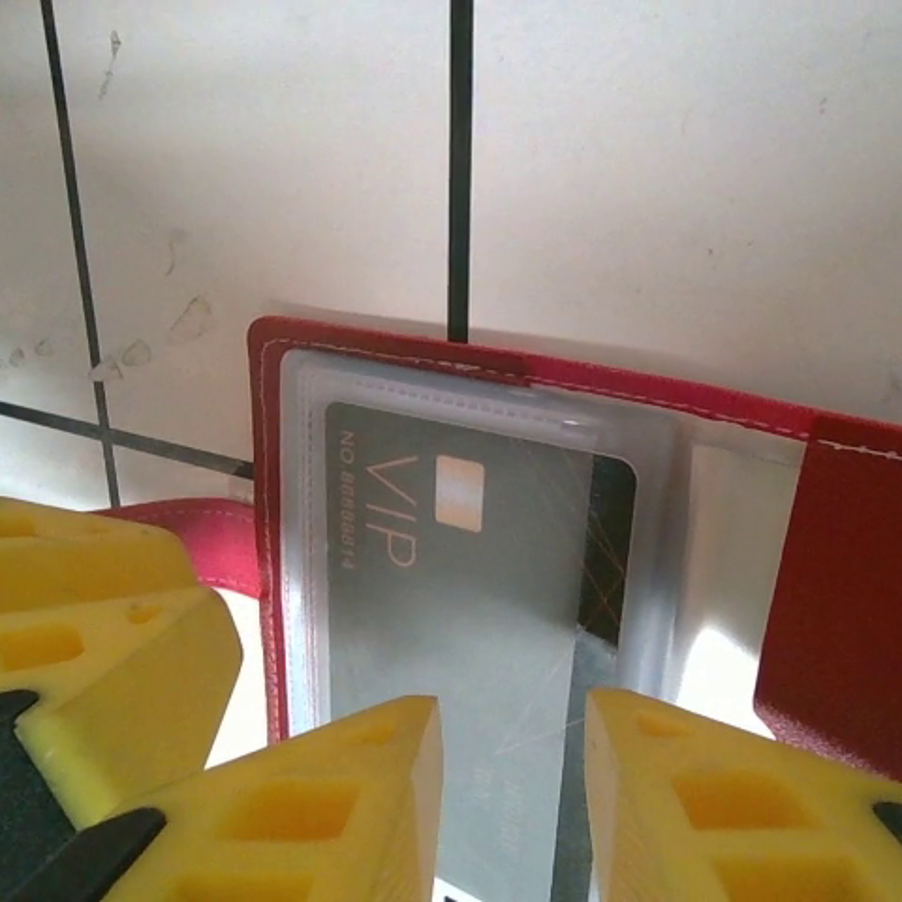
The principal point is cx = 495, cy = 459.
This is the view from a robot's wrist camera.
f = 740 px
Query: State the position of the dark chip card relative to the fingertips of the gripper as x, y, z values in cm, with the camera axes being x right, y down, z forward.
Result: (-0.4, -2.1, 2.3)
